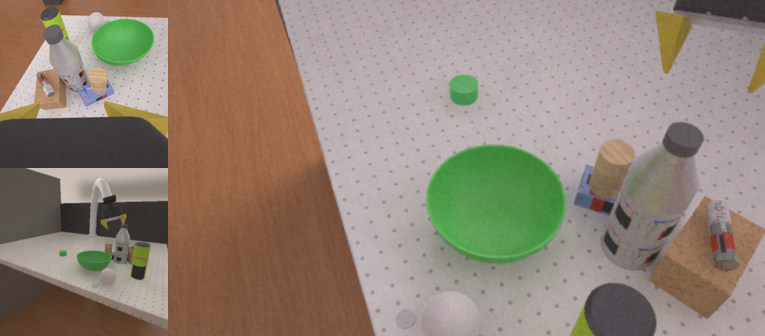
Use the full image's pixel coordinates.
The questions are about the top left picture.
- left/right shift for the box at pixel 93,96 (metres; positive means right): 0.054
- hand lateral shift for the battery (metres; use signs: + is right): -0.062
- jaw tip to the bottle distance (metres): 0.091
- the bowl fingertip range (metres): 0.303
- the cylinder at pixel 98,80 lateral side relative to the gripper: right
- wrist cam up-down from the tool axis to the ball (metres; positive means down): -0.157
